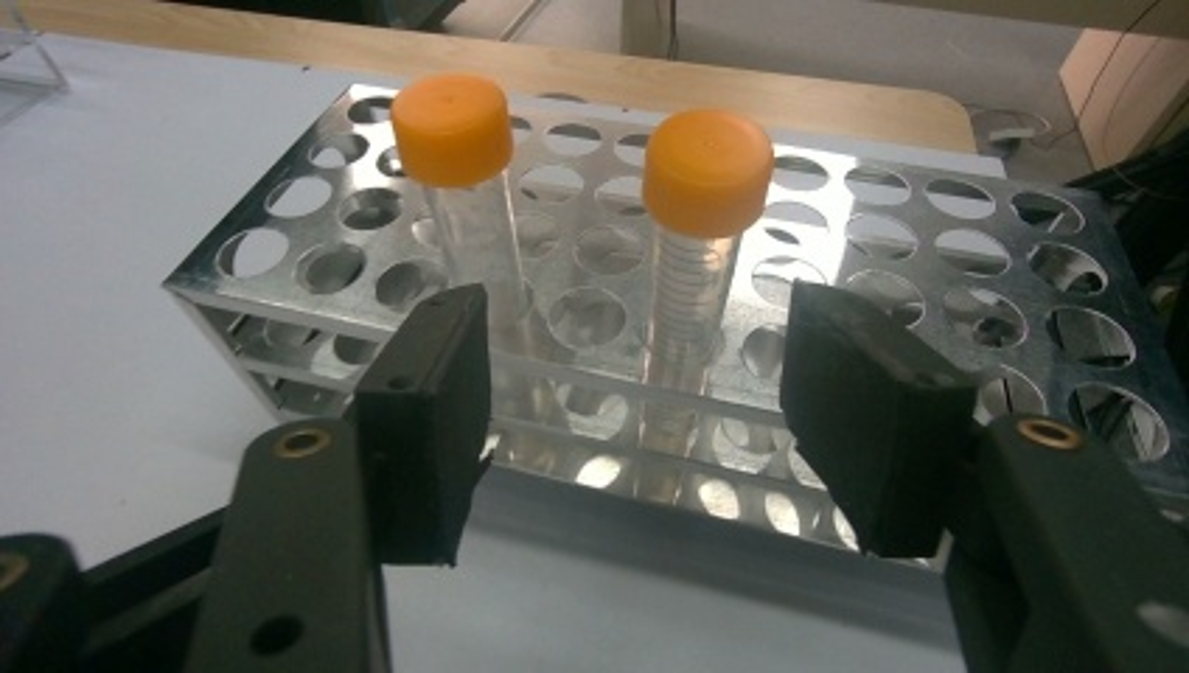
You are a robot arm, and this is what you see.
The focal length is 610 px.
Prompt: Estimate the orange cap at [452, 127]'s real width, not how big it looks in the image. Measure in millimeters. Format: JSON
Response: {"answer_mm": 19}

